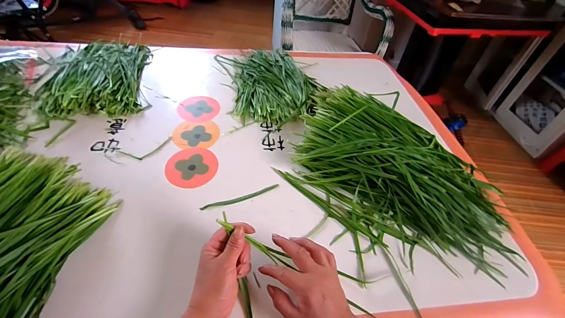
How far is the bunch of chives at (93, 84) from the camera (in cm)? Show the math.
Opposite edges: (35, 93), (140, 92)
True size ≈ 25.6 cm
Size in pixels = √((140 − 35)² + (93 − 92)²) = 105 px
Focal length ≈ 280 px
Depth = focal length × true size ÷ size in pixels = 280 × 25.6 ÷ 105 = 68.3 cm
